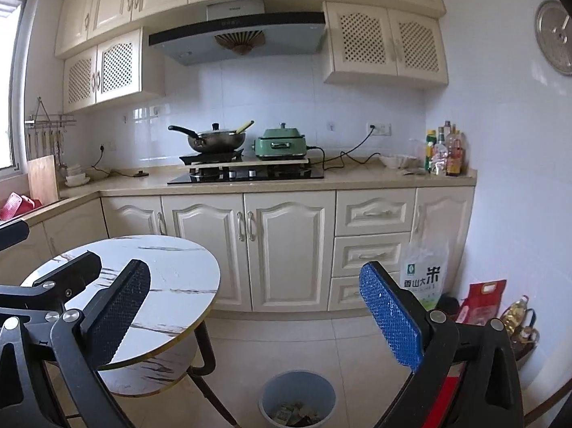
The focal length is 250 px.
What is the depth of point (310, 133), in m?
1.50
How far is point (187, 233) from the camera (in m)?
1.17
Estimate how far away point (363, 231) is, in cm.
107.7
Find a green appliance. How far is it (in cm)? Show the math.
Pixel: (283, 142)
Opposite edges: (255, 142), (305, 139)
Size in pixels = √((305 − 255)² + (142 − 139)²) = 50 px
Physical size ≈ 23.4 cm
Depth = focal length × physical size / size in pixels = 250 × 23.4 / 50 = 117.0 cm
